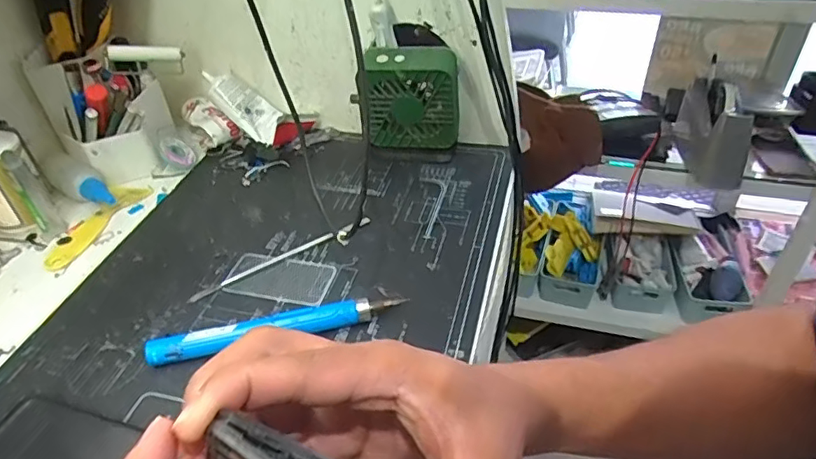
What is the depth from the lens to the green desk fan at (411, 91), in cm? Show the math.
Edge pixels: (411, 46), (411, 149)
True size across the line of sight ≈ 10.5 cm
Size in the image = 149 - 46 = 103 px
Focal length ≈ 550 px
Depth = focal length · true size / size in the image = 550 · 10.5 / 103 = 56.1 cm
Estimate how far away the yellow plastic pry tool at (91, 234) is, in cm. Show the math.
Edge pixels: (49, 272), (148, 187)
True size across the line of sight ≈ 12.9 cm
Size in the image = √((148 - 49)² + (272 - 187)²) = 130 px
Depth = focal length · true size / size in the image = 550 · 12.9 / 130 = 54.6 cm
